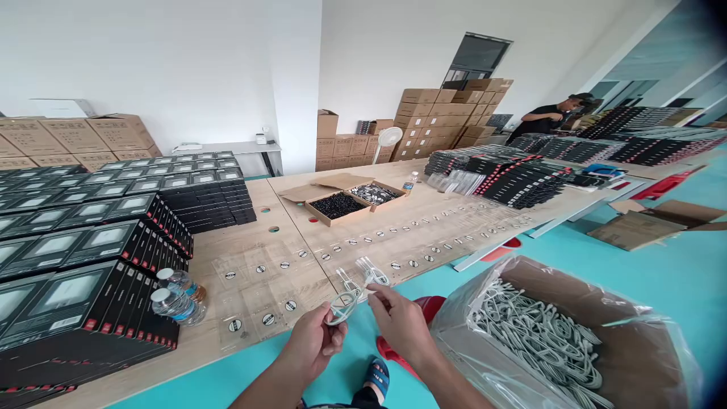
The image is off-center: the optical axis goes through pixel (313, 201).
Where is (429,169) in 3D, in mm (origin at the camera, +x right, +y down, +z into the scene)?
(979, -359, 1525)

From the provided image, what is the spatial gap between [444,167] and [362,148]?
6.214 ft

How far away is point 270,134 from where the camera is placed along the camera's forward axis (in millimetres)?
2518

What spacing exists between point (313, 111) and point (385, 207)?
1.883m

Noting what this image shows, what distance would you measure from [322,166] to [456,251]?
2.466m

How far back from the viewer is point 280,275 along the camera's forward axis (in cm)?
68.0

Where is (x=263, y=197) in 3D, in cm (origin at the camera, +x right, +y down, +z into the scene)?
(-31.9, -3.2, 117.4)

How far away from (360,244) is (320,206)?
35.2cm

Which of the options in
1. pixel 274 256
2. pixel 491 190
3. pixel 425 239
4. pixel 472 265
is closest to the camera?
pixel 274 256

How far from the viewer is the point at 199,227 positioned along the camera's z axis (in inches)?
34.06

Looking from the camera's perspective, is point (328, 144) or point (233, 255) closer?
point (233, 255)

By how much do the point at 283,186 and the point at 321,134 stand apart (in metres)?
1.691

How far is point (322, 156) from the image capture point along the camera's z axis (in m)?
2.788

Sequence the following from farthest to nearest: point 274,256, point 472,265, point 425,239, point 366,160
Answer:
point 366,160 > point 472,265 > point 425,239 > point 274,256

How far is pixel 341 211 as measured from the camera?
0.993m

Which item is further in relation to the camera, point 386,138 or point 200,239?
point 386,138

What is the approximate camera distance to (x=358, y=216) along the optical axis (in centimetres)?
99.8

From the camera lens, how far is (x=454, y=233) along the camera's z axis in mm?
908

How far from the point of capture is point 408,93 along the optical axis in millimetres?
2671

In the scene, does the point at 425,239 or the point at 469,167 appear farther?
the point at 469,167

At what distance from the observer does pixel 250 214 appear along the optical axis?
0.931 meters

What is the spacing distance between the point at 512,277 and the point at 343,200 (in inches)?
33.18

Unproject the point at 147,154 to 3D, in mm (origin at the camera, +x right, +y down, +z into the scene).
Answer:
(-1788, -667, 1951)
